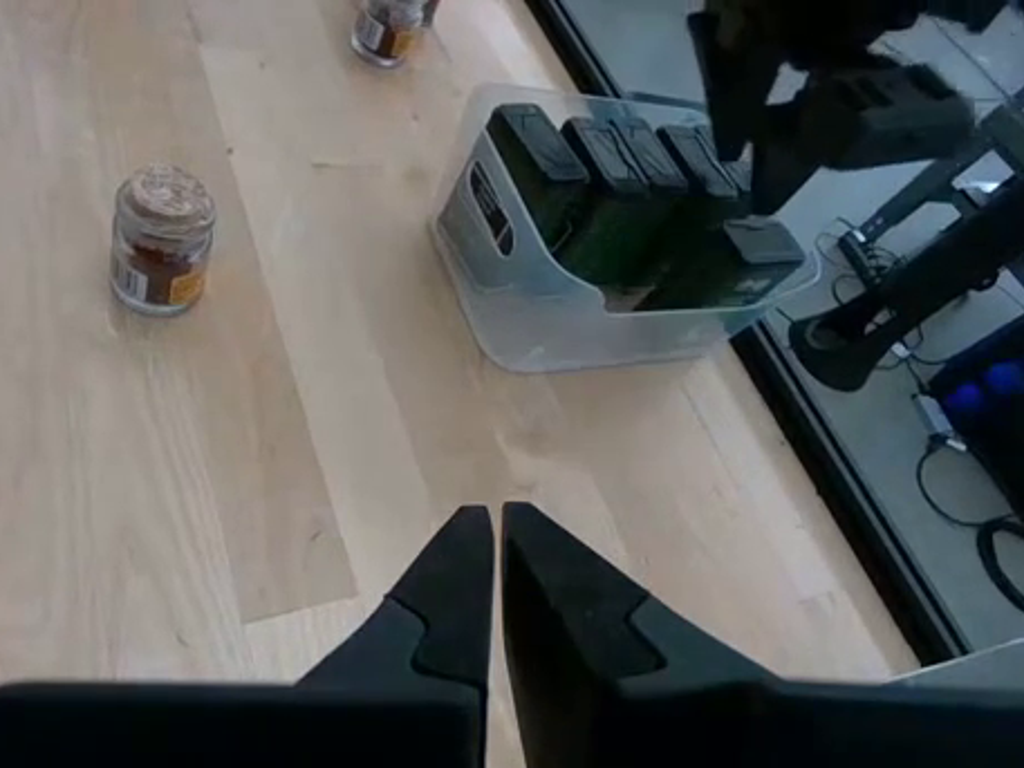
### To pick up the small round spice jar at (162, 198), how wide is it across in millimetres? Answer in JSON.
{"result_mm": 39}

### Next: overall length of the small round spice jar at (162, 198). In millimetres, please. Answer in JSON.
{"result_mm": 64}

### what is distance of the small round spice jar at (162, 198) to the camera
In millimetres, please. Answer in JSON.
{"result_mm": 292}

